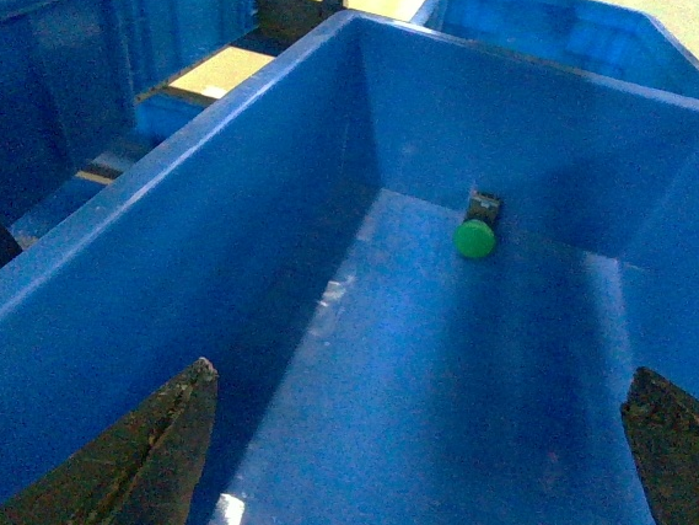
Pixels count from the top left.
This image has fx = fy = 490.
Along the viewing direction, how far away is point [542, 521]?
298 mm
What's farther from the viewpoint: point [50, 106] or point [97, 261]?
point [50, 106]
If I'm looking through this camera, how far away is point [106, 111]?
498 mm
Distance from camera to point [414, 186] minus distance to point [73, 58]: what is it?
84 mm
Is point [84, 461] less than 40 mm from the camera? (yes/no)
no
